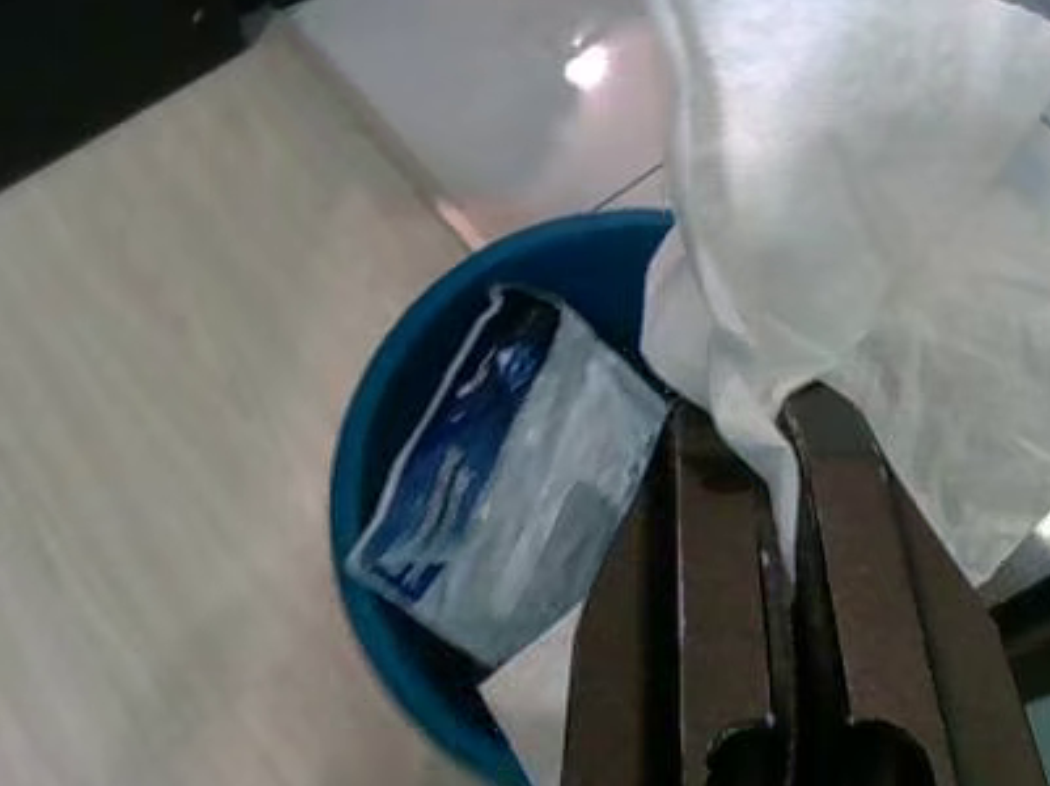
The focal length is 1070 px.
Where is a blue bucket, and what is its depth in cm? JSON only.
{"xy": [564, 255], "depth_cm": 59.2}
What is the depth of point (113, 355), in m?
0.833
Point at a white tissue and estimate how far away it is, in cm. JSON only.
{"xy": [860, 95], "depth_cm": 10.0}
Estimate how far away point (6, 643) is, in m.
0.729
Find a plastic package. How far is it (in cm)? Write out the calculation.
Position in the image: (517, 475)
Edges: (429, 629), (599, 342)
Size in pixels = √((599 − 429)² + (629 − 342)²) = 334 px
True size ≈ 17.7 cm
Depth = focal length × true size / size in pixels = 1070 × 17.7 / 334 = 56.7 cm
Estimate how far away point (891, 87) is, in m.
0.102
